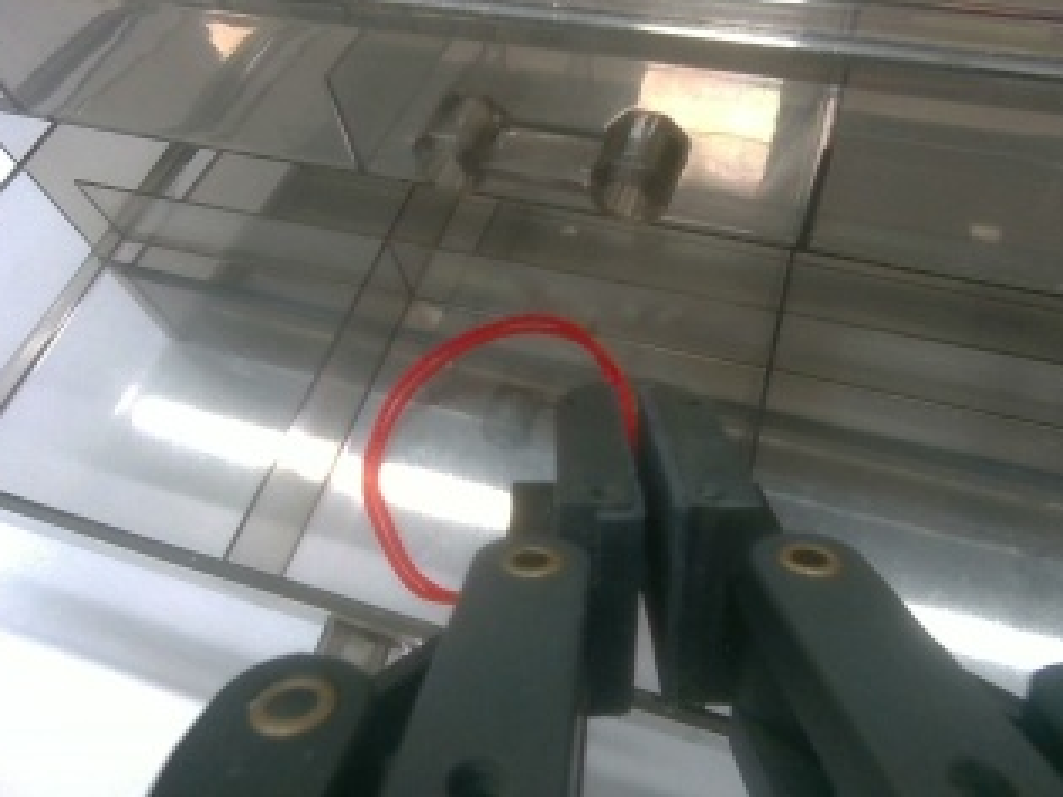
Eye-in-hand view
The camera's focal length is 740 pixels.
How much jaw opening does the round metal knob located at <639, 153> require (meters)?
Maybe 0.011 meters.
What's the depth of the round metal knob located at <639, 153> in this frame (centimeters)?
Around 9.5 centimeters.
